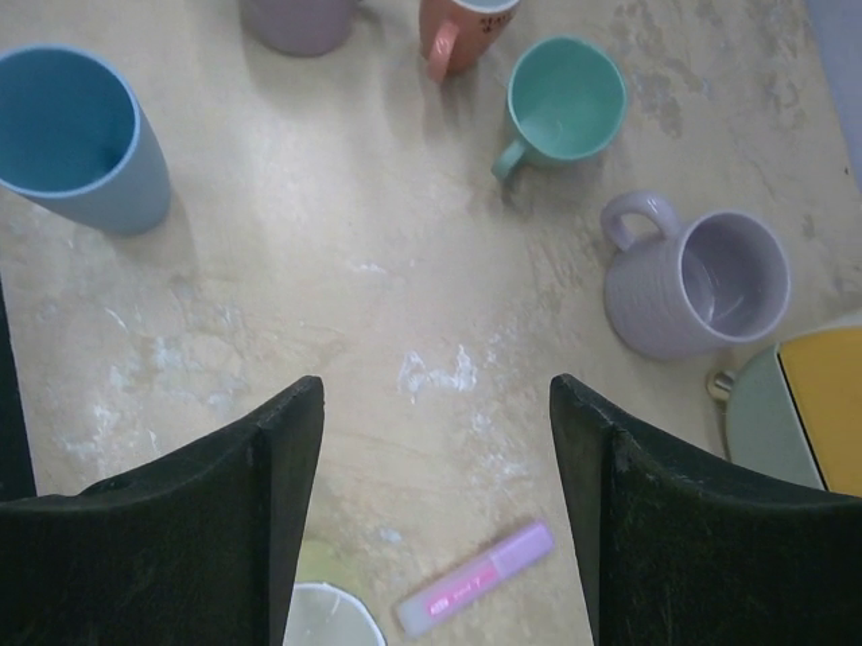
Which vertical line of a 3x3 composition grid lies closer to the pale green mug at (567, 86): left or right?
right

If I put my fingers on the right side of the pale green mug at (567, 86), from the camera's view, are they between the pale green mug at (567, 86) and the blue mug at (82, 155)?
no

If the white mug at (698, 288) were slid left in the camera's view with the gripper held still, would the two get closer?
yes

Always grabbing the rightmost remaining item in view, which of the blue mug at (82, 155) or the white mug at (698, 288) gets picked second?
the blue mug

